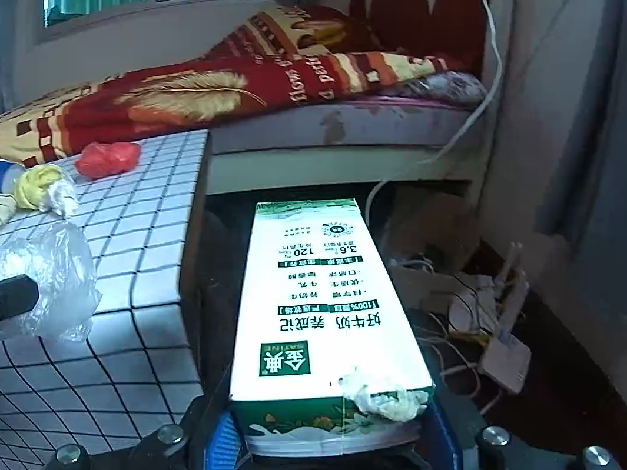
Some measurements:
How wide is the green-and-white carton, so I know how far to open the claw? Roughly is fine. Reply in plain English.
The green-and-white carton: about 5 cm.
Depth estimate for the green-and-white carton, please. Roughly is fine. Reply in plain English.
Roughly 10 cm from the viewpoint.
